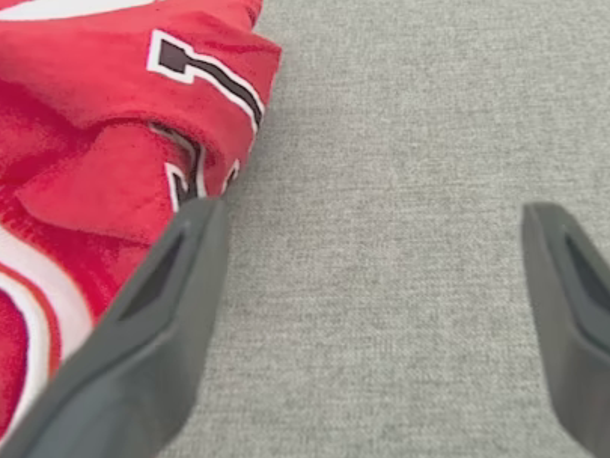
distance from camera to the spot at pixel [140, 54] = 17.7cm
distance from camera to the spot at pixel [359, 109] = 23.6cm
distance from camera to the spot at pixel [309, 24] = 28.1cm
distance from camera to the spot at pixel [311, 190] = 21.3cm
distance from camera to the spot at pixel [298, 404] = 16.9cm
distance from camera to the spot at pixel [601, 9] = 25.8cm
